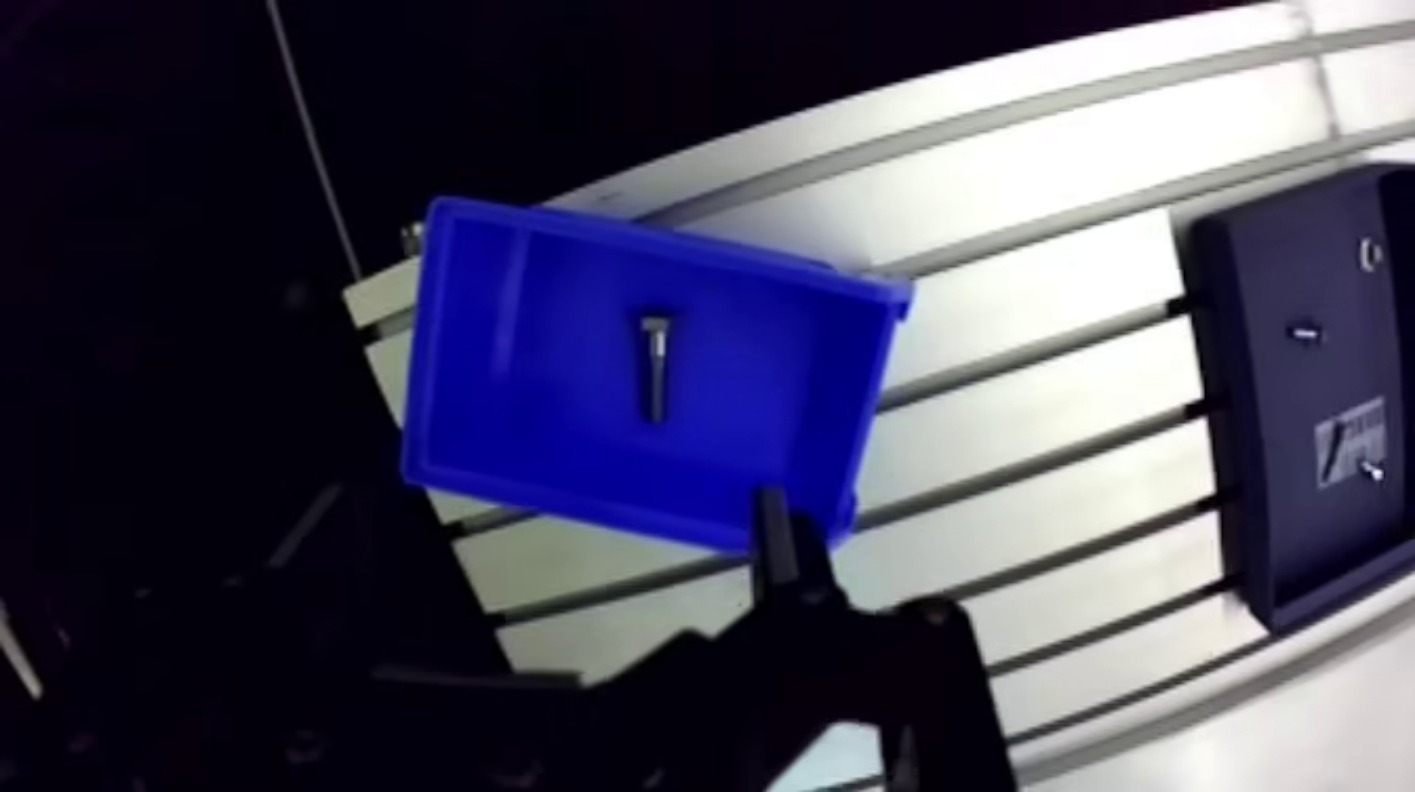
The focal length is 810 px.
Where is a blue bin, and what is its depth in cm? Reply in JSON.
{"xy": [533, 434], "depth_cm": 33.2}
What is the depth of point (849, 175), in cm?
31.0
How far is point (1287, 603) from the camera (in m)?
0.318
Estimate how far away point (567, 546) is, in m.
0.365
